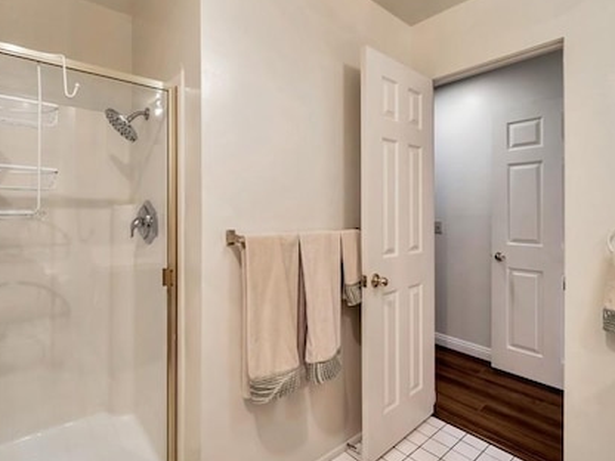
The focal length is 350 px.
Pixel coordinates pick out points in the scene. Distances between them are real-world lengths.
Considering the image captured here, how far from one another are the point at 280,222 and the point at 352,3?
4.01 ft

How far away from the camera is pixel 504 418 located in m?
2.16

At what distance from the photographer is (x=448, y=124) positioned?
3.13m

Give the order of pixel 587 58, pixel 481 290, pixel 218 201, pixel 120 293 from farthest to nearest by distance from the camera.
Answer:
pixel 481 290
pixel 120 293
pixel 587 58
pixel 218 201

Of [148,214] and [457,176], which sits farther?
[457,176]

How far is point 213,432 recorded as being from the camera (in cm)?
131

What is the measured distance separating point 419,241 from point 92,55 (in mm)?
2103

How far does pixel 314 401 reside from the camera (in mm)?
1665

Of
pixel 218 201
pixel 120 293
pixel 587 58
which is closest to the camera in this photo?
pixel 218 201

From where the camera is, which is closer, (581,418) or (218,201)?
(218,201)

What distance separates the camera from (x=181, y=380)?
1424 mm

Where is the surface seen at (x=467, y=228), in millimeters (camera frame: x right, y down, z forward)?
(1330, -23, 3036)

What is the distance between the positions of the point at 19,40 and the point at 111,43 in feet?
1.44

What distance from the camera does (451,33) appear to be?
6.50 ft

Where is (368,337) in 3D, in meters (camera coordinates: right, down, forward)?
(0.27, 0.50, 1.65)

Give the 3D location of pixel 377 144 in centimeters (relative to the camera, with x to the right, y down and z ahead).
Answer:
(32, -41, 165)

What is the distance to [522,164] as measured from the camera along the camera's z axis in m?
2.64

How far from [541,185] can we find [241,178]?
2256 mm

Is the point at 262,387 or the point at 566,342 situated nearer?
the point at 262,387

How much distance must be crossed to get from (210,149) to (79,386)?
1.55m

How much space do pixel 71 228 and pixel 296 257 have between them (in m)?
1.26

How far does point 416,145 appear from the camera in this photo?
6.28 ft

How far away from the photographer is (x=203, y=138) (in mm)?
1246
